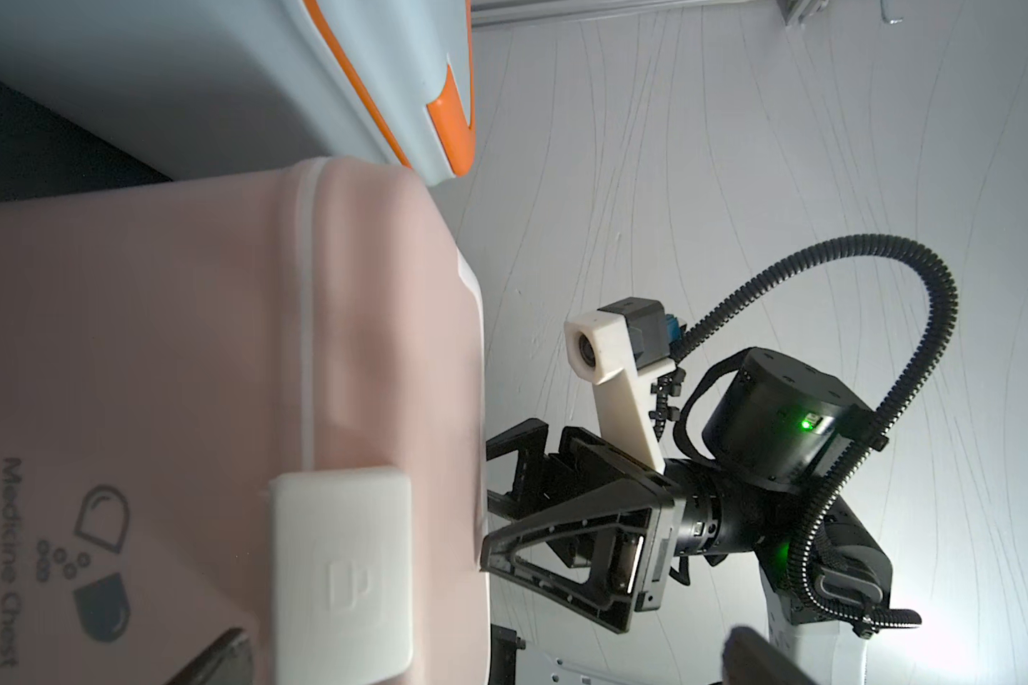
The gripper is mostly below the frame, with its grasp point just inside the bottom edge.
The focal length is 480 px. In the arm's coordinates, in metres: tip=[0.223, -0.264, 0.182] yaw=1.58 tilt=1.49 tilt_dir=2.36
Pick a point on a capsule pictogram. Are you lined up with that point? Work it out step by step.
Capsule pictogram: pixel (101, 564)
Where the gripper would land if lowered straight down: (284, 654)
Error right in the image: about 0.018 m, ignoring height (the point only appears left of the landing spot because of the viewpoint)
Error up in the image: about 0.016 m
Image right, in the arm's axes = (cos(yaw), sin(yaw)) = (cos(1.58), sin(1.58)) = (-0.009, 1.000)
Image up, in the arm's axes = (-sin(yaw), cos(yaw)) = (-1.000, -0.009)
Move = error right * image right + error up * image up = 0.018 * (-0.009, 1.000) + 0.016 * (-1.000, -0.009) = (-0.016, 0.018) m
New position = tip + move = (0.223, -0.264) + (-0.016, 0.018) = (0.207, -0.246) m
Length of the move = sqrt((-0.016)^2 + 0.018^2) = 0.024 m
Lined up (within 0.02 m)? 0.024 >= 0.02, so no
